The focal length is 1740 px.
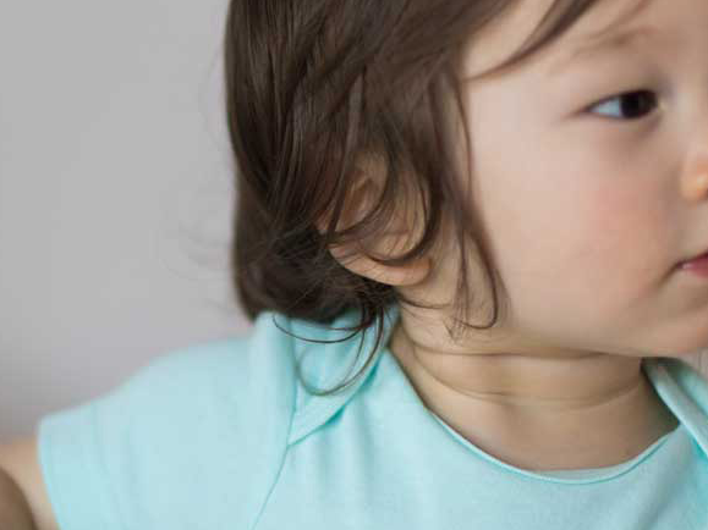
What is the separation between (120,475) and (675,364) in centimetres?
24

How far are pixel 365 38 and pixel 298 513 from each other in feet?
0.61

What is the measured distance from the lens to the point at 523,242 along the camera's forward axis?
64cm

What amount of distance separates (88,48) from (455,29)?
397 millimetres

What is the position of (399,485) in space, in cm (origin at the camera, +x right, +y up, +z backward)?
(2, -9, -69)

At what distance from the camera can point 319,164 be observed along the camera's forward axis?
0.67 metres

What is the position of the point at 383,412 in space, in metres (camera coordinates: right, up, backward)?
(0.01, -0.06, -0.70)

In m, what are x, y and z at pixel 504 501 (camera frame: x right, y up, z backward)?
(0.06, -0.09, -0.67)

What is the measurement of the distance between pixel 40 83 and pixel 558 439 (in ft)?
1.34

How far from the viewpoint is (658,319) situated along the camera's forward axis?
641 mm

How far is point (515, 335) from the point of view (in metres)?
0.68

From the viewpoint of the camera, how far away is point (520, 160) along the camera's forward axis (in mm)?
630

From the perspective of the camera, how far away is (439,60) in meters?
0.63

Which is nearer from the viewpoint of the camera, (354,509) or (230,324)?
(354,509)

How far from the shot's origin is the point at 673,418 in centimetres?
73

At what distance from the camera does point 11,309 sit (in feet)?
3.24

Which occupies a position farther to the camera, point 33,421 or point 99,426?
point 33,421

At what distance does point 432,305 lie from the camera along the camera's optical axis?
0.69 m

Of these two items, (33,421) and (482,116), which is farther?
(33,421)

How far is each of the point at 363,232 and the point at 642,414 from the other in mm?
142

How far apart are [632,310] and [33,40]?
0.45 metres
